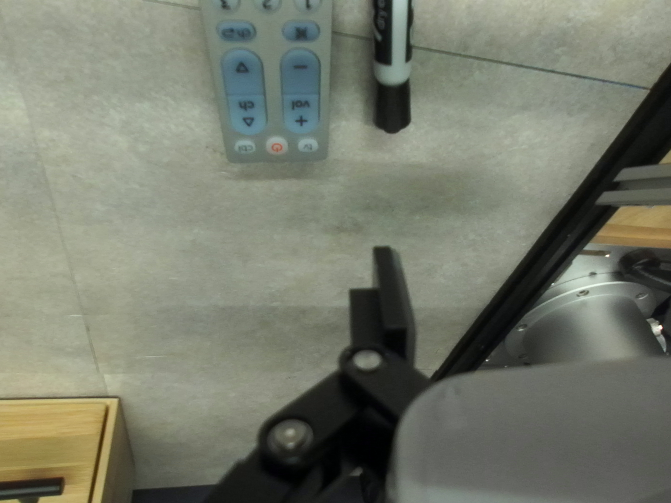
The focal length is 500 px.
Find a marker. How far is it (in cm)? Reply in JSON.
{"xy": [393, 61], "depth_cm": 20.7}
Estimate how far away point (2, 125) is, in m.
0.226
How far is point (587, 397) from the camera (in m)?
0.076
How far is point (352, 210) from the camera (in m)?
0.296
